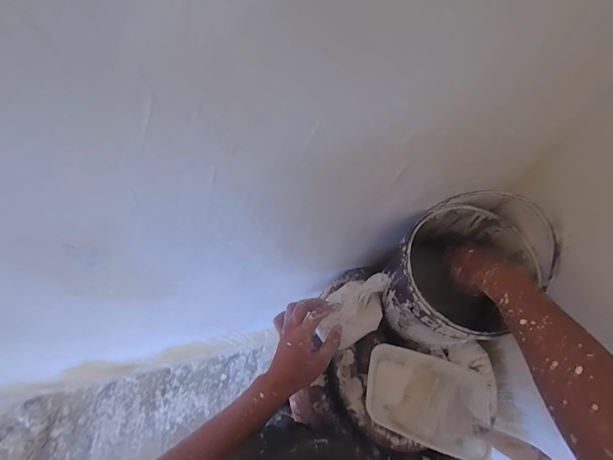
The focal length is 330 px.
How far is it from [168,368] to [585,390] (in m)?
1.40

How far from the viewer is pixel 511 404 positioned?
0.58 meters

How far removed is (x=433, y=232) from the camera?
22.00 inches

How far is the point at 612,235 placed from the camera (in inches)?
21.50

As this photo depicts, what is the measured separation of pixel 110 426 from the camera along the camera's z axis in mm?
1281

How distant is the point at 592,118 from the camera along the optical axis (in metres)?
0.64

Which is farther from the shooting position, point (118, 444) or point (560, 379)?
point (118, 444)

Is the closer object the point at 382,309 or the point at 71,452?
the point at 382,309

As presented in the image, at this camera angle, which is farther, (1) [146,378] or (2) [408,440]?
(1) [146,378]

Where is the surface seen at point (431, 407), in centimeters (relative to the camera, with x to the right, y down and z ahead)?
(18.8, 26.7, 50.0)

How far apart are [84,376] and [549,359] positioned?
54.16 inches

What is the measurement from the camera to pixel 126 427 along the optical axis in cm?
128.1

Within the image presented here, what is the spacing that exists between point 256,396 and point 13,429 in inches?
56.21

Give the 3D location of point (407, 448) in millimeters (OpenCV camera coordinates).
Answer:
(153, 331, 502)

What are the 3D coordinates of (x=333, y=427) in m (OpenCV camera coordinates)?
(0.042, 0.307, 0.517)

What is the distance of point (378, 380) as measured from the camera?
0.55m

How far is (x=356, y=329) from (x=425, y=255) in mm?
181

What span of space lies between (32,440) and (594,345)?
5.667 ft

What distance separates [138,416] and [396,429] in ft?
3.94

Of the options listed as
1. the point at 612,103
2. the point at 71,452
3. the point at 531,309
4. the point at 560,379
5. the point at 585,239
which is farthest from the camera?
the point at 71,452

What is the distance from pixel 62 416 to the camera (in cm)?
128.1

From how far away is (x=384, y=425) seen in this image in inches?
19.89

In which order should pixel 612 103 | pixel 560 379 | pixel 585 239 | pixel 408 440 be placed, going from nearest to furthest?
pixel 560 379 → pixel 408 440 → pixel 585 239 → pixel 612 103
